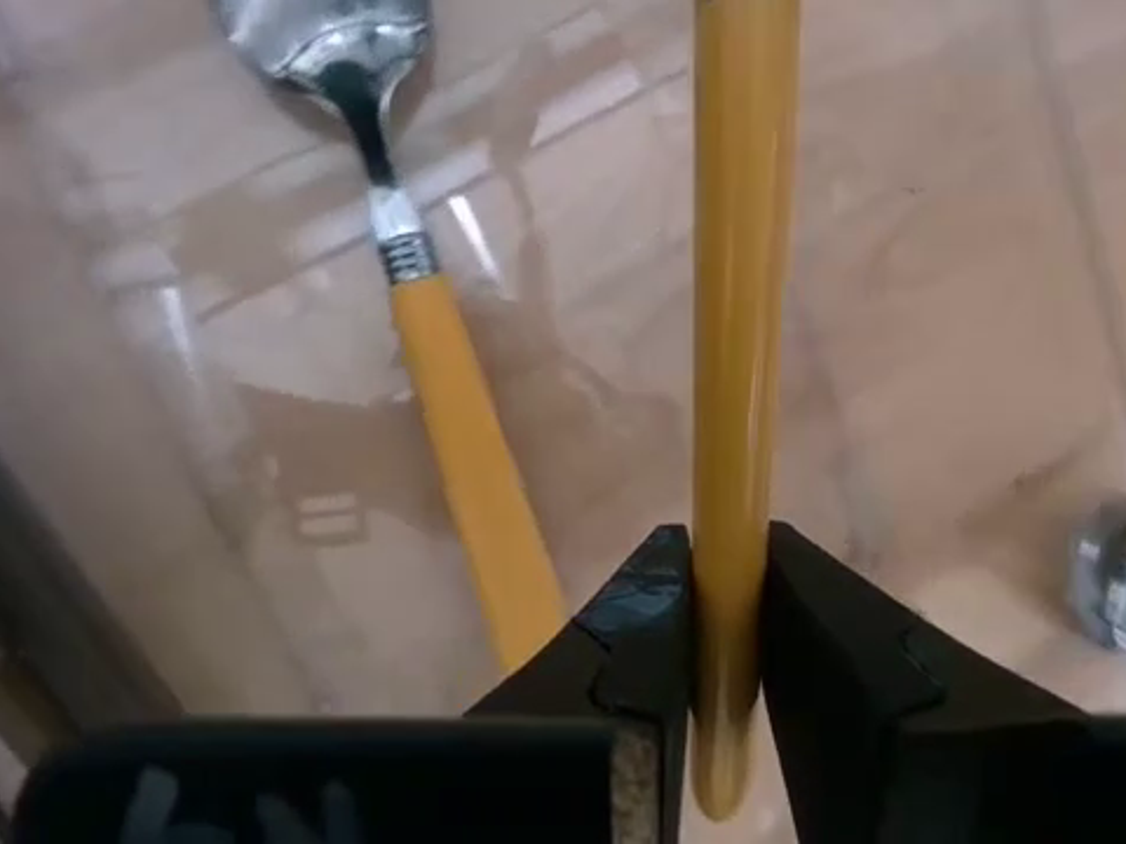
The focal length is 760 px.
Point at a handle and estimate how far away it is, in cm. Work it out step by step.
Location: (493, 519)
Edge pixels: (443, 481), (511, 458)
Size in pixels = sqrt((511 - 443)^2 + (481 - 458)^2) = 72 px
Real size ≈ 1.6 cm
Distance = focal length * real size / size in pixels = 760 * 1.6 / 72 = 16.9 cm
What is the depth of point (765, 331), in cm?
8.5
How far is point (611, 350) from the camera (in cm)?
19.0
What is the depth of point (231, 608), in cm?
17.8
